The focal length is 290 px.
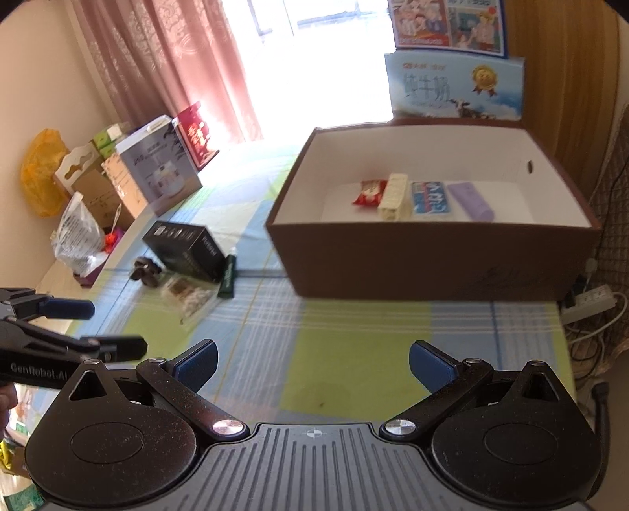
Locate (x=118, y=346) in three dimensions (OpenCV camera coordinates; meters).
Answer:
(-0.126, 0.048, 0.155)

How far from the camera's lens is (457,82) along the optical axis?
401mm

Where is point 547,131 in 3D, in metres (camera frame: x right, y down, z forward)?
(0.605, -0.365, 0.513)

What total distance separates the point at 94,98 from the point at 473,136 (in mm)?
2309

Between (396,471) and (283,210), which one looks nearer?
(396,471)

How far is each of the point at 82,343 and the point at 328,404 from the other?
225 millimetres

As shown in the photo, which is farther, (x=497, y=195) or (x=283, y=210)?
(x=497, y=195)

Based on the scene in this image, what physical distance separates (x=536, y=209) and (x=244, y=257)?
45.2 centimetres

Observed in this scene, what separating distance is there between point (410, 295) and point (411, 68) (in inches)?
17.04

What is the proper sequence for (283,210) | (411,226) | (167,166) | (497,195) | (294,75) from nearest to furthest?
(411,226) < (283,210) < (497,195) < (167,166) < (294,75)

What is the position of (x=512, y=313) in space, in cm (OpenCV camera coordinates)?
(22.7, 4.7, 27.8)

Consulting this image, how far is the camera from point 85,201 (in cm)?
105.6

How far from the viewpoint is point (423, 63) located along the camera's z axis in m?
0.41

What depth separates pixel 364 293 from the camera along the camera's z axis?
332 mm

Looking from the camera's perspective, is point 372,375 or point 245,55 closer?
point 372,375

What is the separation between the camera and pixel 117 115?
4.849 ft

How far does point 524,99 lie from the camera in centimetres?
34.1

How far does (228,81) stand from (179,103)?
1.110 ft

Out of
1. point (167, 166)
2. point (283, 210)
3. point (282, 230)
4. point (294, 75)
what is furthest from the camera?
point (294, 75)

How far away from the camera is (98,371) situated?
0.07m

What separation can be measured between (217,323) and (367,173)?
0.34m

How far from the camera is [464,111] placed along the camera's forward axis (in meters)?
0.43

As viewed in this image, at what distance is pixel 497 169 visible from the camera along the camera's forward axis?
39.8 centimetres
